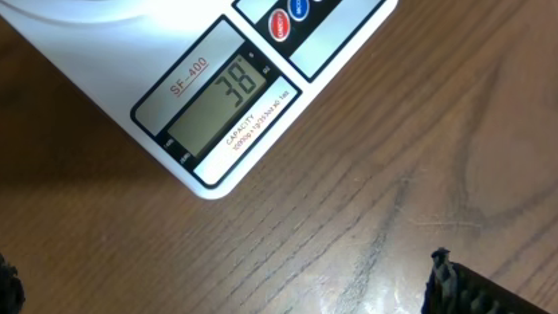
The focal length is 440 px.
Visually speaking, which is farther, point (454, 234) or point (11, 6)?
point (454, 234)

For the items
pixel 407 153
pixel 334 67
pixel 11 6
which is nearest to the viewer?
pixel 11 6

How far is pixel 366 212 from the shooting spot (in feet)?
0.790

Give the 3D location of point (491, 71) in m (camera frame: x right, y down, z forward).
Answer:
(0.118, -0.048, 0.256)

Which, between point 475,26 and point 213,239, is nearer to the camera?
point 213,239

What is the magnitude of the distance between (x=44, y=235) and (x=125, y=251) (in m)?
0.041

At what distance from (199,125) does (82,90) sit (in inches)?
2.60

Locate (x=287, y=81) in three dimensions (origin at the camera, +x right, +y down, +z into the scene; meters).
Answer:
(0.004, -0.038, 0.219)

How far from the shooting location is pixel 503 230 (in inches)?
10.02

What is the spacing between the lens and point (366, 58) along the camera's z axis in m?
0.243

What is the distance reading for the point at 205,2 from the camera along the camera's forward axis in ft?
0.674

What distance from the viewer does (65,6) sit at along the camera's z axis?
0.592 ft

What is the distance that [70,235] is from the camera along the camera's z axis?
212 millimetres

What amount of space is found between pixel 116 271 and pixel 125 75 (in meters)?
0.099

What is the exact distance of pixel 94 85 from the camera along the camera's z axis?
19.5 centimetres

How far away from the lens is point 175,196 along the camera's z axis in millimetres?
222

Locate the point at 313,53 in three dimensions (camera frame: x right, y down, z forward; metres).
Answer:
(0.017, -0.053, 0.222)

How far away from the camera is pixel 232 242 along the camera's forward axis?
0.227m

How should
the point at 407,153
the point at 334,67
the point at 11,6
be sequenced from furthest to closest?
the point at 407,153 → the point at 334,67 → the point at 11,6

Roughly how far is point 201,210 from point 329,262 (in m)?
0.072

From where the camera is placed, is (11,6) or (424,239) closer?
(11,6)

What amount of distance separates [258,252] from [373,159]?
3.12 inches

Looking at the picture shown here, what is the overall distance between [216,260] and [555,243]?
187 millimetres
